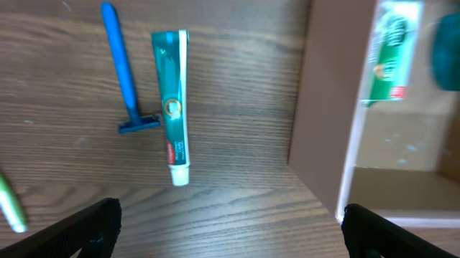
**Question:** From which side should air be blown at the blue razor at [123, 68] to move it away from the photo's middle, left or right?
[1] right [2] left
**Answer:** [1] right

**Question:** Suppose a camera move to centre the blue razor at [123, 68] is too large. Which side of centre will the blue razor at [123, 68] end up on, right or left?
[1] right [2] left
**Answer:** [1] right

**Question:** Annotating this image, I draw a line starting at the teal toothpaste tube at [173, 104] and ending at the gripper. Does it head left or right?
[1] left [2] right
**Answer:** [2] right

